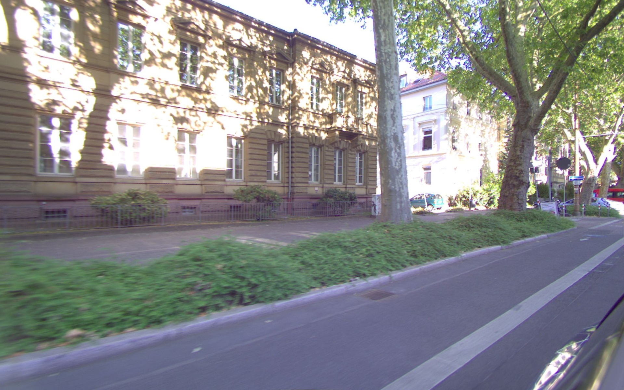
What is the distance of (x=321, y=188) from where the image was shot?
2046cm

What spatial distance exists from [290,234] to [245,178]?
754cm

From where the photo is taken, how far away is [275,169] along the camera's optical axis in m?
20.9

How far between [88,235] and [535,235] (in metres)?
14.6

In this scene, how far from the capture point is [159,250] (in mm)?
7883

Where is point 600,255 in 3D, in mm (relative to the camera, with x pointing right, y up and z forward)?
(7242, -1534, 7996)

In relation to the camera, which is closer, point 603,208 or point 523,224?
point 523,224

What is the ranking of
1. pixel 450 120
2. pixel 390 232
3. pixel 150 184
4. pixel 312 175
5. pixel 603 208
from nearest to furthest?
pixel 390 232
pixel 150 184
pixel 312 175
pixel 603 208
pixel 450 120

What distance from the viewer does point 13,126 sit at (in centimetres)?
1130

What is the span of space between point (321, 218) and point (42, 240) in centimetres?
1077

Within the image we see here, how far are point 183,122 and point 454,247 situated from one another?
41.7ft

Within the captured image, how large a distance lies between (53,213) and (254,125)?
9651 millimetres

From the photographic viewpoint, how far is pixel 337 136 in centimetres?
2016

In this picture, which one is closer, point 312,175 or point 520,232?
point 520,232

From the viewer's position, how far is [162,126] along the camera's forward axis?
1453cm

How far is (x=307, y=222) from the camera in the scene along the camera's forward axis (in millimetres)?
14629

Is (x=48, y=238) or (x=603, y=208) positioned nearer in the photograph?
(x=48, y=238)

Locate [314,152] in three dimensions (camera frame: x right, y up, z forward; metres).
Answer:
(0.41, 2.33, 20.31)

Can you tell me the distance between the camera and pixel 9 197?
36.8 ft

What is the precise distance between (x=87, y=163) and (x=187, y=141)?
13.9 feet

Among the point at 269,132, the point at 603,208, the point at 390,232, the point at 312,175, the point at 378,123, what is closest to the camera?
the point at 390,232

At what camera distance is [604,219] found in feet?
63.7

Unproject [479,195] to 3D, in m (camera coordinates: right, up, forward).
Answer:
(15.75, -0.33, 29.58)
